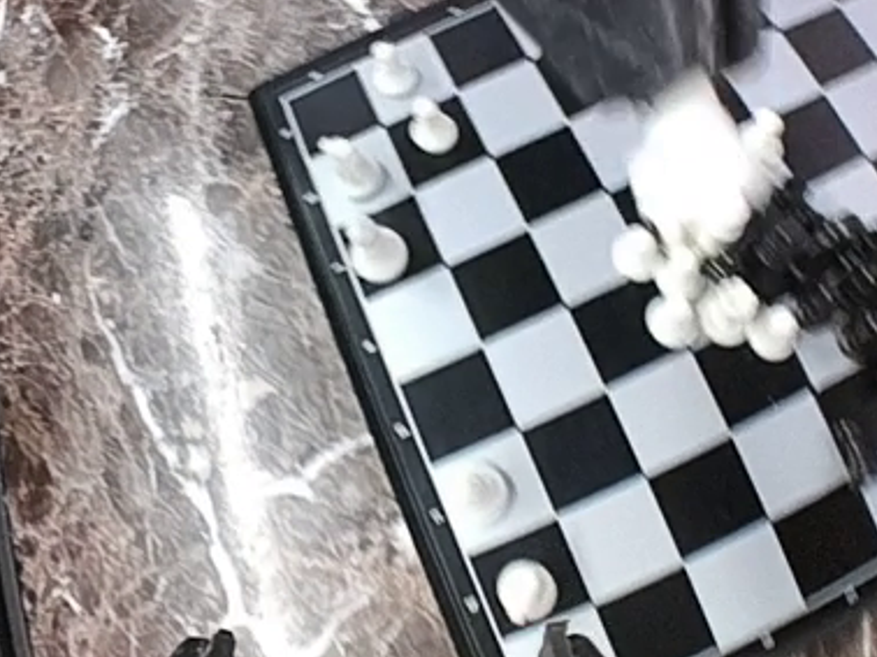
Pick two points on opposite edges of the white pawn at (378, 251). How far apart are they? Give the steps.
Real span ~ 2.2 cm
Opposite edges: (372, 222), (384, 281)
Apparent span = sqrt((384 - 372)**2 + (281 - 222)**2) = 60 px
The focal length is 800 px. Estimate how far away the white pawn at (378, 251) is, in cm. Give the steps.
Depth = focal length * real span / apparent span = 800 * 2.2 / 60 = 29.3 cm
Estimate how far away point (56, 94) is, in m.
0.38
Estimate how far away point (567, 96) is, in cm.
29.0
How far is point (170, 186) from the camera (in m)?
0.34
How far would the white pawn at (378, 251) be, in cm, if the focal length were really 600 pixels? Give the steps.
Depth = focal length * real span / apparent span = 600 * 2.2 / 60 = 22.0 cm
